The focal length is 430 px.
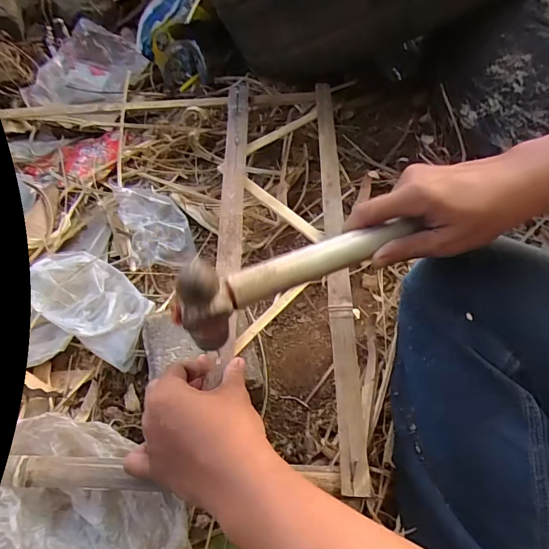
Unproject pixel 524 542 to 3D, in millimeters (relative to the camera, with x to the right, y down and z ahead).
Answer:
(174, 186, 296)

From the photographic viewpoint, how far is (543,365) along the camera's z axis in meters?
0.313

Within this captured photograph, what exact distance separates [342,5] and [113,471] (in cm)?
54.1

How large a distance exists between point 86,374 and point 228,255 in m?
0.187

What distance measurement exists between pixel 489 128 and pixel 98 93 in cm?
61.9

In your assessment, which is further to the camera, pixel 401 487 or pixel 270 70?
pixel 270 70

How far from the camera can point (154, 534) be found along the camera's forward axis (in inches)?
12.97

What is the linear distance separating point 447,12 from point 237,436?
1.731ft

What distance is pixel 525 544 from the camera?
0.295 meters

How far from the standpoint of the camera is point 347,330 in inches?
15.40

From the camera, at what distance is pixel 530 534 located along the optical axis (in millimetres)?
295

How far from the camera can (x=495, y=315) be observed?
33.2 cm

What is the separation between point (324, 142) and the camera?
1.737 ft

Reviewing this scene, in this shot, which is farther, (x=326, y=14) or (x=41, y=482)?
(x=326, y=14)

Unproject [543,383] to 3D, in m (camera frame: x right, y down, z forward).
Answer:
(0.197, 0.080, 0.313)

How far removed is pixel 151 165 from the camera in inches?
23.38

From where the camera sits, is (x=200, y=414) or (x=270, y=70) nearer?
(x=200, y=414)

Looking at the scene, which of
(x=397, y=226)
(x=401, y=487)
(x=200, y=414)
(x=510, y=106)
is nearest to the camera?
(x=200, y=414)

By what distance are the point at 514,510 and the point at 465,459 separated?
42 mm

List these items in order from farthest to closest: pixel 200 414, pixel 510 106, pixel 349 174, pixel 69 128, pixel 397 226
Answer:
pixel 69 128
pixel 349 174
pixel 510 106
pixel 397 226
pixel 200 414

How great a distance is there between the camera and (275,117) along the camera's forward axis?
0.702 metres

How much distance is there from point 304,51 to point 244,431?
0.538 meters

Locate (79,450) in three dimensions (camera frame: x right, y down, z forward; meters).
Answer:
(-0.163, 0.147, 0.353)
